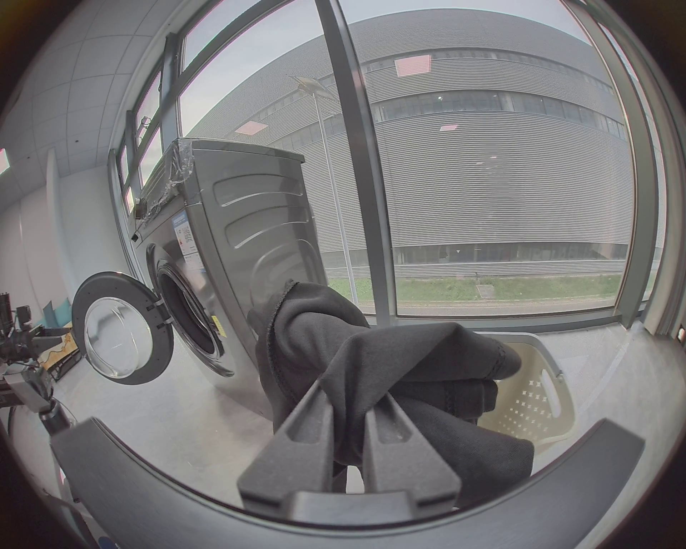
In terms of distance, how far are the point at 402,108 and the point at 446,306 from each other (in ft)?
2.75

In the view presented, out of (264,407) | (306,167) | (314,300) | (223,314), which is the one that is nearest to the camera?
(314,300)

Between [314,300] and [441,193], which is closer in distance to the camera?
[314,300]

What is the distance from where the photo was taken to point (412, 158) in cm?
57.5

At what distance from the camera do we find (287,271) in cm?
45.6

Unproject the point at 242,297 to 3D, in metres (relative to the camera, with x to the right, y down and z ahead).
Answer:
(-0.195, 0.046, 0.329)

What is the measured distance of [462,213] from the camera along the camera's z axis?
1.969 feet

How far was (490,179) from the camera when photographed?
0.51 metres

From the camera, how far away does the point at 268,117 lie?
698 millimetres

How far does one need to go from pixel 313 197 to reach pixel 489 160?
71.4cm

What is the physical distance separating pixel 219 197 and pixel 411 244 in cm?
66.8

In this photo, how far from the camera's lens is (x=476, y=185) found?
53.5cm

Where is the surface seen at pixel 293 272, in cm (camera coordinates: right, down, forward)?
(-13.3, -0.4, 47.8)

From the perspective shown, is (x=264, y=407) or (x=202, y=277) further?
(x=264, y=407)

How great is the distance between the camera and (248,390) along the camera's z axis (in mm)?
452

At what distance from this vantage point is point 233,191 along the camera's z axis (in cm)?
30.7

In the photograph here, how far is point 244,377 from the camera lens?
409mm

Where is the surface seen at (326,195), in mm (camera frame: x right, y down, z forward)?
(-76, -338, 763)

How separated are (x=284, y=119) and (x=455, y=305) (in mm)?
1174

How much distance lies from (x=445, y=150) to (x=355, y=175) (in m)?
0.33

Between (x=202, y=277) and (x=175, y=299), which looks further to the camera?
(x=175, y=299)

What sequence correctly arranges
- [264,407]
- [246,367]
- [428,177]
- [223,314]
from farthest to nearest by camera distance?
[428,177], [264,407], [246,367], [223,314]

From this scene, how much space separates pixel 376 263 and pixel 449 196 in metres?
0.37
